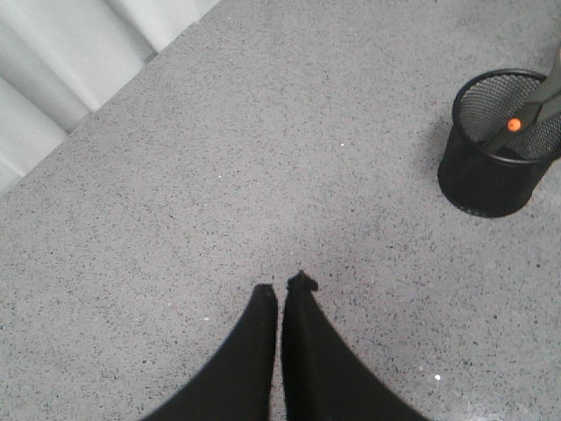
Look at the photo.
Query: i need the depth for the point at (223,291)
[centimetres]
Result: 39.8 centimetres
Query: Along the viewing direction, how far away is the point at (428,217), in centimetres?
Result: 40.0 centimetres
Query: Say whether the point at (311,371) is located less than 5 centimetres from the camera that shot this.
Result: no
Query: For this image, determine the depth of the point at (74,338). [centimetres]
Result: 39.9 centimetres
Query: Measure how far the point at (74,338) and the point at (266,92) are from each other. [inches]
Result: 12.6 inches
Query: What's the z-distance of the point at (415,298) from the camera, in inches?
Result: 14.5 inches
